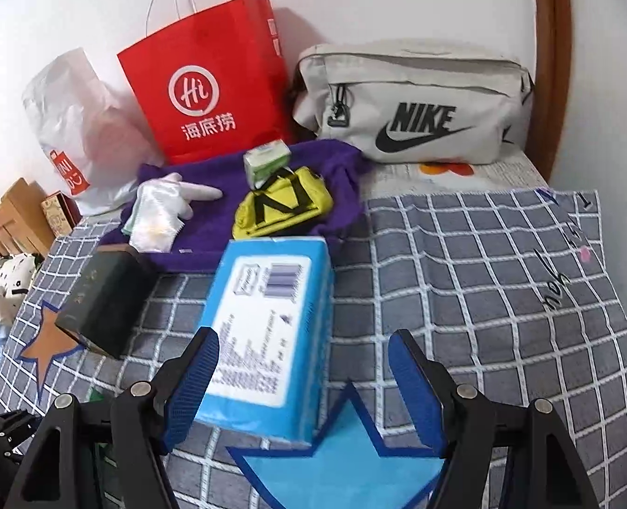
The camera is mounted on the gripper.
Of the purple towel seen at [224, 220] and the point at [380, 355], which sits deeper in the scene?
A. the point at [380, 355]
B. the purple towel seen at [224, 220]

B

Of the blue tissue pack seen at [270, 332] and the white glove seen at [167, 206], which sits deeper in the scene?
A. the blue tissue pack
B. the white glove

B

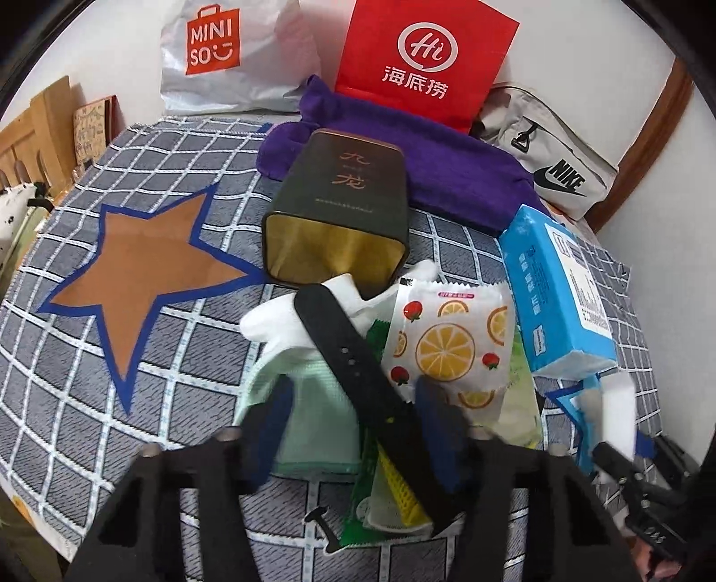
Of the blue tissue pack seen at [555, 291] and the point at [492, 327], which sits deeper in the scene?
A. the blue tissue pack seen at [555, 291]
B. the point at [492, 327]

A

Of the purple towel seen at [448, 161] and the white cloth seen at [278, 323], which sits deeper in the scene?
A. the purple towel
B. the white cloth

A

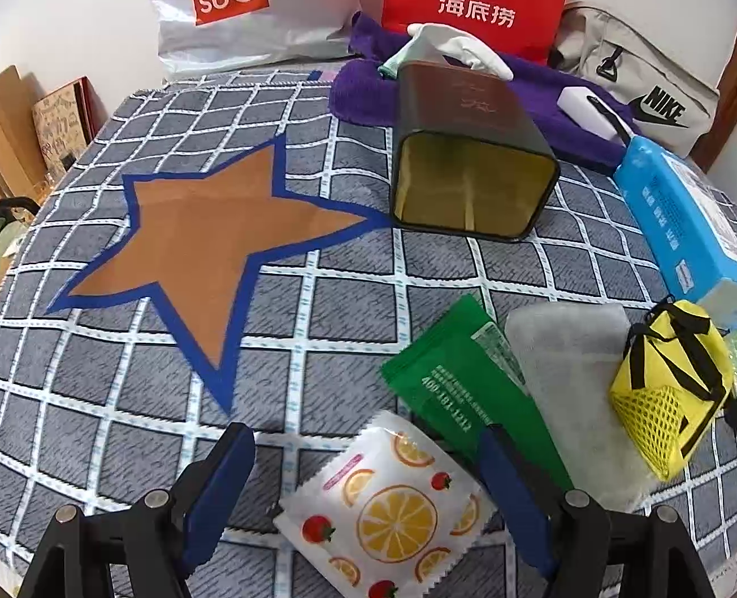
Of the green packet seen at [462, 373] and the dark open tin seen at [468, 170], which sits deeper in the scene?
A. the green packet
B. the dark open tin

B

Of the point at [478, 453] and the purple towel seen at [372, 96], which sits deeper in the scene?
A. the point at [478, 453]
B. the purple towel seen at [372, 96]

B

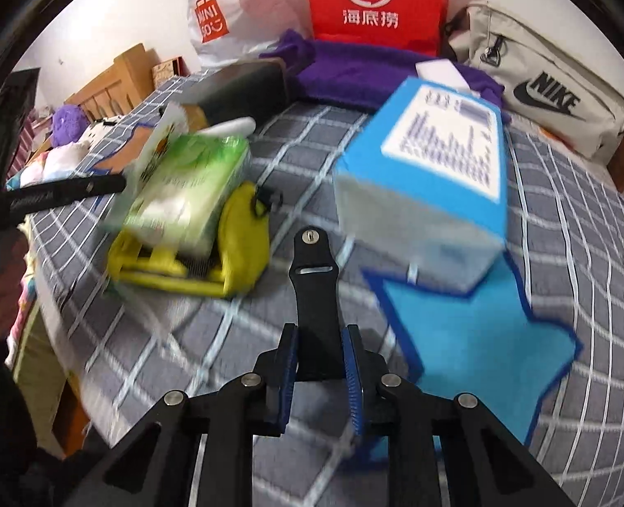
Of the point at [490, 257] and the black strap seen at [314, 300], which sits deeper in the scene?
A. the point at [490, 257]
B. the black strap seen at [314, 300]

B

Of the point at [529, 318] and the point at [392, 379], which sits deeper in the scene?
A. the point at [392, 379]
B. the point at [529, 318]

B

